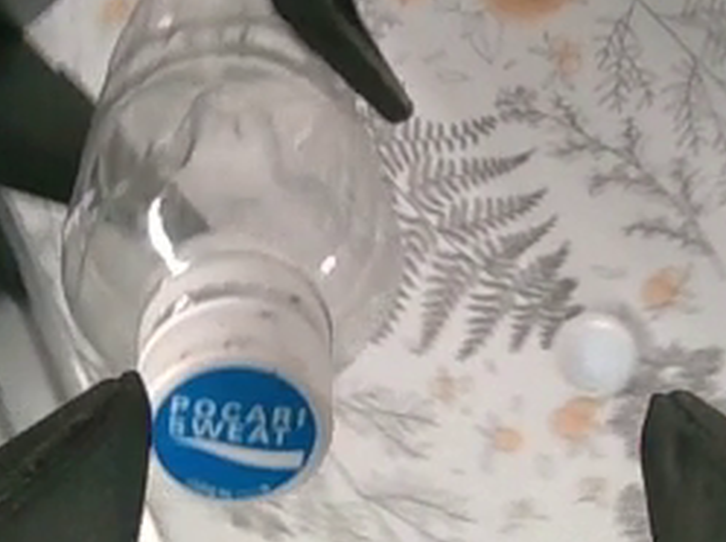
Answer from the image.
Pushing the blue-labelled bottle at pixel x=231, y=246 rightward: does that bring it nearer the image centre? Yes
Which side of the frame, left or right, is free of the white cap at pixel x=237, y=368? Right
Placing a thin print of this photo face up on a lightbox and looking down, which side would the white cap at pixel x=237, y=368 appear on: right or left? Left
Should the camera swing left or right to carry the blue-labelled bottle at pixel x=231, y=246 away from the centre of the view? Right
